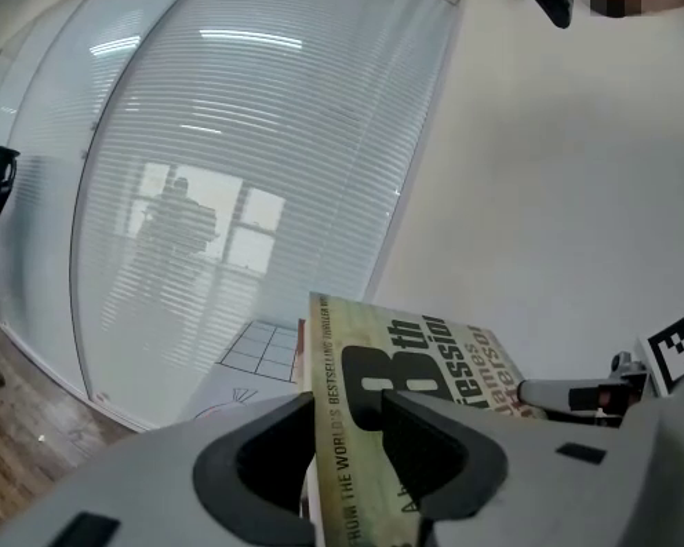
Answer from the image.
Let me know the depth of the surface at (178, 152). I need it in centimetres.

45.9 centimetres

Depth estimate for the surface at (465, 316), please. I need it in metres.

0.563 metres

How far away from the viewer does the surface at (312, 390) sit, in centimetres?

9.8 centimetres

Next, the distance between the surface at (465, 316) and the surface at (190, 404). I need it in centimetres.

68.4 centimetres

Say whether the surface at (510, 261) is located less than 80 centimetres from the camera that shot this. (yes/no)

yes

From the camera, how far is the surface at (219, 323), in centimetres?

54.6 centimetres

